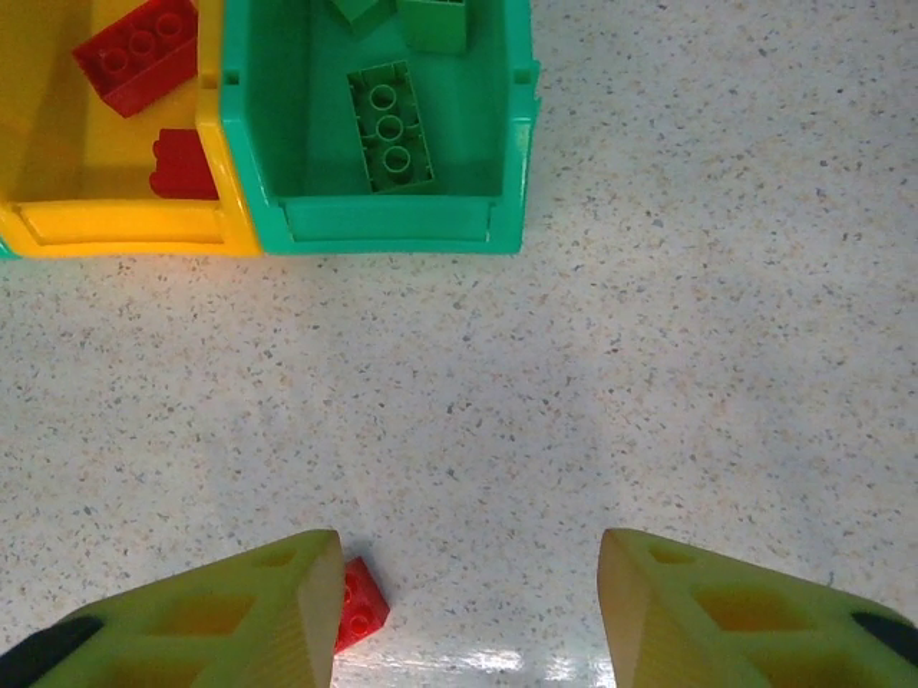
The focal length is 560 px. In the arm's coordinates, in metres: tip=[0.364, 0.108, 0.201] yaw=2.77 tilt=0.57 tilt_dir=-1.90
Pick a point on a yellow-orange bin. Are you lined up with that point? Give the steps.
Yellow-orange bin: pixel (78, 164)
Spot straight below the gripper: (478, 461)
Offset right in the picture ~ -0.209 m
Offset up in the picture ~ 0.156 m
Picture right, in the arm's axes = (cos(yaw), sin(yaw)) = (cos(2.77), sin(2.77)) = (-0.932, 0.363)
Picture up, in the arm's axes = (-sin(yaw), cos(yaw)) = (-0.363, -0.932)
Move = offset right * picture right + offset up * picture up = -0.209 * (-0.932, 0.363) + 0.156 * (-0.363, -0.932) = (0.138, -0.221) m
Target = tip + move = (0.364, 0.108) + (0.138, -0.221) = (0.502, -0.113) m
Length of the move = sqrt(0.138**2 + (-0.221)**2) = 0.261 m
Lined up (within 0.02 m)? 0.261 >= 0.02, so no
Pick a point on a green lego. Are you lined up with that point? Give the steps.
Green lego: pixel (396, 158)
Spot straight below the gripper: (478, 461)
Offset right in the picture ~ -0.037 m
Offset up in the picture ~ 0.149 m
Picture right, in the arm's axes = (cos(yaw), sin(yaw)) = (cos(2.77), sin(2.77)) = (-0.932, 0.363)
Picture up, in the arm's axes = (-sin(yaw), cos(yaw)) = (-0.363, -0.932)
Move = offset right * picture right + offset up * picture up = -0.037 * (-0.932, 0.363) + 0.149 * (-0.363, -0.932) = (-0.020, -0.152) m
Target = tip + move = (0.364, 0.108) + (-0.020, -0.152) = (0.344, -0.044) m
Length of the move = sqrt((-0.020)**2 + (-0.152)**2) = 0.153 m
Lined up (within 0.02 m)? 0.153 >= 0.02, so no
